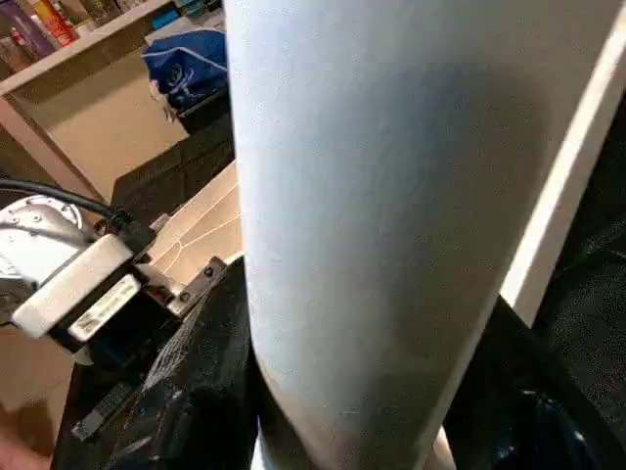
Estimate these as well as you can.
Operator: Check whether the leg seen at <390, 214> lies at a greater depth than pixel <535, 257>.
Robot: no
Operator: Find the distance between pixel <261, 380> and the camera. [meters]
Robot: 0.070 meters
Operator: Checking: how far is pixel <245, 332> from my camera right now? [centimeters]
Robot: 7.0 centimeters
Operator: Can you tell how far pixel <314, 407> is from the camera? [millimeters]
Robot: 65 millimeters
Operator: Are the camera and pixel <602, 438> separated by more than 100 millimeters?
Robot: no
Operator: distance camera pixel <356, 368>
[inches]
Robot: 2.3 inches
